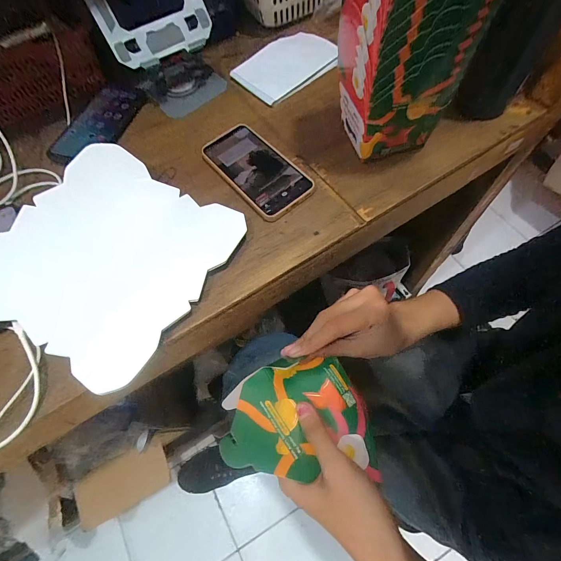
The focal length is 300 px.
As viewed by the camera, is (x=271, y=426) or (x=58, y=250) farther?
(x=58, y=250)

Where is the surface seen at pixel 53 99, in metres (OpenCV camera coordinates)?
(-0.331, -0.264, 0.457)

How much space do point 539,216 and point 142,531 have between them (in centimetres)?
172.7

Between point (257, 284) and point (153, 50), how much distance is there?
384 mm

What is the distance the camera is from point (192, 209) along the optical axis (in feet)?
1.294

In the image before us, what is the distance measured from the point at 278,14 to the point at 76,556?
4.718ft

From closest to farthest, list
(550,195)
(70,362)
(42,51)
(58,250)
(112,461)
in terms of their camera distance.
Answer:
(70,362), (58,250), (42,51), (112,461), (550,195)

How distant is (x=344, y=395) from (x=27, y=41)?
1.896ft

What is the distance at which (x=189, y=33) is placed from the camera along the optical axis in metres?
0.450

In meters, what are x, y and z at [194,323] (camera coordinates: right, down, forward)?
(-0.095, 0.048, 0.327)

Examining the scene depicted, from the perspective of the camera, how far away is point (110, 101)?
47.5cm

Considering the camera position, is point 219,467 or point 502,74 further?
point 219,467

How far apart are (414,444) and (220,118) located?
0.553m

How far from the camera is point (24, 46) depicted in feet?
1.339

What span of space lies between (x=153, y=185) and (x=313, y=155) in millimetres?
218

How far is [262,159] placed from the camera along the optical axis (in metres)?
0.407

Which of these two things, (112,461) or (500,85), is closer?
(500,85)

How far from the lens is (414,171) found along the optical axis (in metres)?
0.379

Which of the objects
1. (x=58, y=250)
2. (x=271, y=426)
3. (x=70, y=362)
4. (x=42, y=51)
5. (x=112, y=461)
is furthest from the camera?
(x=112, y=461)

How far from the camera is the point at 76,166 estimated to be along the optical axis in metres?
0.379

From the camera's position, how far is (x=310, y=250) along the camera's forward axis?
348mm

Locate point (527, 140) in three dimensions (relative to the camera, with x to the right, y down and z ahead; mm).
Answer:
(360, -203, 432)

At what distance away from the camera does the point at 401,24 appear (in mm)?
247
